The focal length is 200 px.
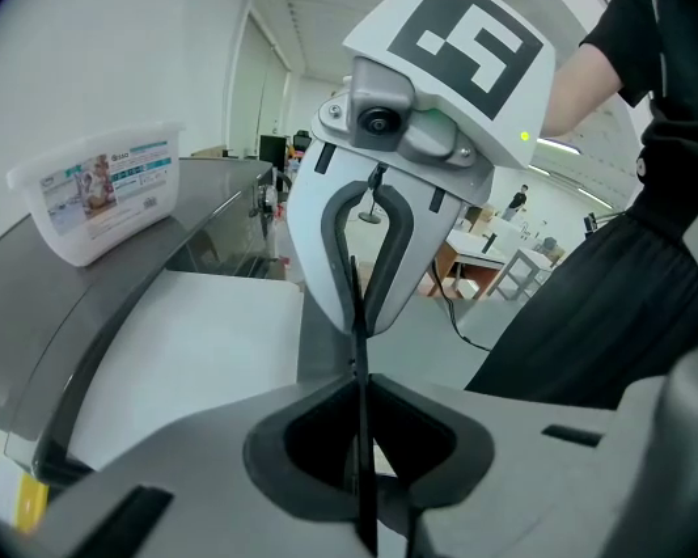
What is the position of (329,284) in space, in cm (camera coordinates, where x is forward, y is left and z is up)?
(12.3, 1.2, -0.4)

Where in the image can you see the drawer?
(185,338)

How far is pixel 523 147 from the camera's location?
79 mm

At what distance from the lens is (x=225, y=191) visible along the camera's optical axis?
24.6 centimetres

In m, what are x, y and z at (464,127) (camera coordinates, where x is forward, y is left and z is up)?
(0.092, -0.070, 0.093)

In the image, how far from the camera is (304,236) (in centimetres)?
11.6

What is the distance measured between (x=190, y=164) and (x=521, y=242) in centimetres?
566.8

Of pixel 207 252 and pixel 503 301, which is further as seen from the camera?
pixel 503 301

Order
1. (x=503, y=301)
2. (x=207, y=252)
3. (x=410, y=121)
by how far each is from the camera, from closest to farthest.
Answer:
(x=410, y=121), (x=207, y=252), (x=503, y=301)

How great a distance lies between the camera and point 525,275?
181.3 centimetres

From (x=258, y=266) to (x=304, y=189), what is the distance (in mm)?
309

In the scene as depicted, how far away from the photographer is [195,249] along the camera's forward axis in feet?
0.560

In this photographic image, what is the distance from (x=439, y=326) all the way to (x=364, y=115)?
140.8 centimetres

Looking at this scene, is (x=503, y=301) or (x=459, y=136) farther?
(x=503, y=301)

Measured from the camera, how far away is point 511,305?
5.559 ft

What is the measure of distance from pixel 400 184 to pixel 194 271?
8.19 inches

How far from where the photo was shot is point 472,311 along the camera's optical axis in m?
1.504

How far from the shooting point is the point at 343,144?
0.104 m
